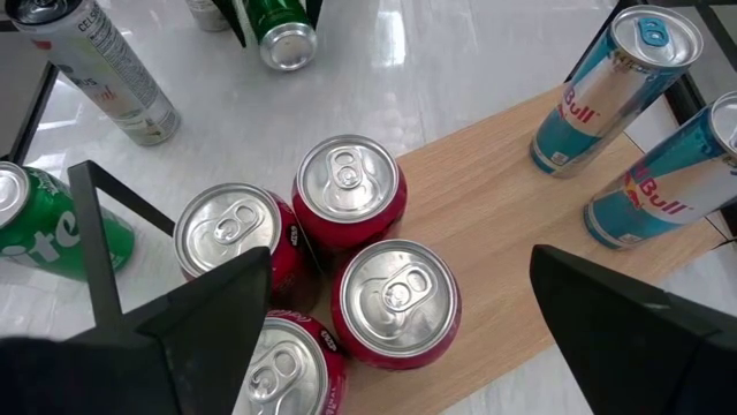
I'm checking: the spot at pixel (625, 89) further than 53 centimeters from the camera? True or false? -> false
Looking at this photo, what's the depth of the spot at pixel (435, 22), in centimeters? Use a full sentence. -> The spot at pixel (435, 22) is at a depth of 48.1 centimeters.
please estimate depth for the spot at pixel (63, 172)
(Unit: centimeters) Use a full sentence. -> From the lens, the spot at pixel (63, 172) is about 39.3 centimeters away.
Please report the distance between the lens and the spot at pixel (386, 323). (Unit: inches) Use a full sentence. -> From the viewpoint of this photo, the spot at pixel (386, 323) is 6.8 inches away.
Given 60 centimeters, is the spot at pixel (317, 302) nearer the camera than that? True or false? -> true
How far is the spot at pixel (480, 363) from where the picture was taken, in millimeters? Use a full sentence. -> Looking through the camera, the spot at pixel (480, 363) is about 275 millimeters away.
